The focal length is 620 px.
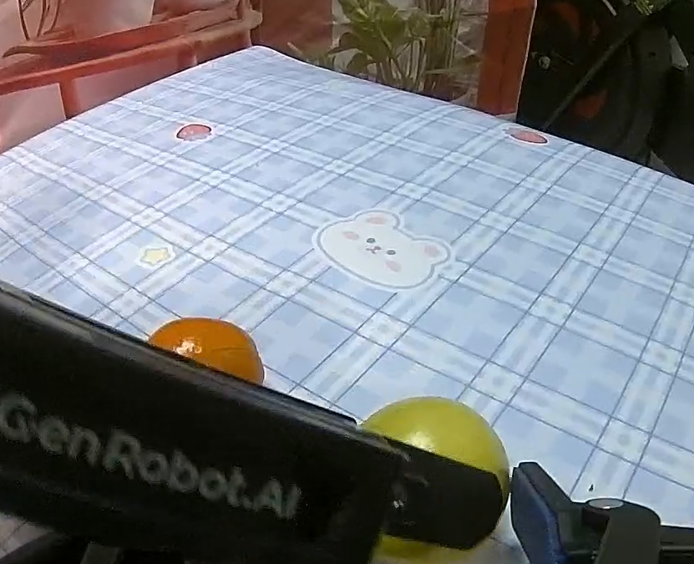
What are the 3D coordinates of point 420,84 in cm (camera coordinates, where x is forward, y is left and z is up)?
(102.0, -11.9, 33.6)

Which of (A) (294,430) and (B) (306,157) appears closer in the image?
(A) (294,430)

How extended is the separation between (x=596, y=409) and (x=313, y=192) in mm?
188

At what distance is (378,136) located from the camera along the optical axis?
389mm

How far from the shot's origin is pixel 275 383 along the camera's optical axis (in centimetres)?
22.1

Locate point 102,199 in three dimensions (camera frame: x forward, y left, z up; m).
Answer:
(0.337, 0.140, 0.048)

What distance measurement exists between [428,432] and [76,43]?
2.685 ft

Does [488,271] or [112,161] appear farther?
[112,161]

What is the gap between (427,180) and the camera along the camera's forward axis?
0.339 m

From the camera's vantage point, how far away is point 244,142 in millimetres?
385

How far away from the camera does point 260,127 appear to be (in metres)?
0.404

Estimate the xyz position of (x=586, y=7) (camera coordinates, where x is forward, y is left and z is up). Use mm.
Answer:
(999, -420, 509)

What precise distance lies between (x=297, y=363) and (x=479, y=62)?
950mm

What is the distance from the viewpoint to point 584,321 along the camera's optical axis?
0.241m

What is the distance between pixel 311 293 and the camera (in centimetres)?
26.1

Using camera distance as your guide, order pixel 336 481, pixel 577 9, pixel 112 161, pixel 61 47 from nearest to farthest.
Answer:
pixel 336 481
pixel 112 161
pixel 61 47
pixel 577 9

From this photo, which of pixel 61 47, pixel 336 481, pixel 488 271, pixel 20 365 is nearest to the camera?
pixel 20 365

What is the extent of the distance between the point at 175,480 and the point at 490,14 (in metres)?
1.083

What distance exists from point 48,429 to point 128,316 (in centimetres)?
21.1

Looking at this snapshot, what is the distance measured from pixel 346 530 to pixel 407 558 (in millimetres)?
80

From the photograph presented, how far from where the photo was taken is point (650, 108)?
38.51 inches

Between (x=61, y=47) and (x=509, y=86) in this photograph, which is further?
(x=509, y=86)

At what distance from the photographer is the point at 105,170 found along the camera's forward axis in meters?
0.365
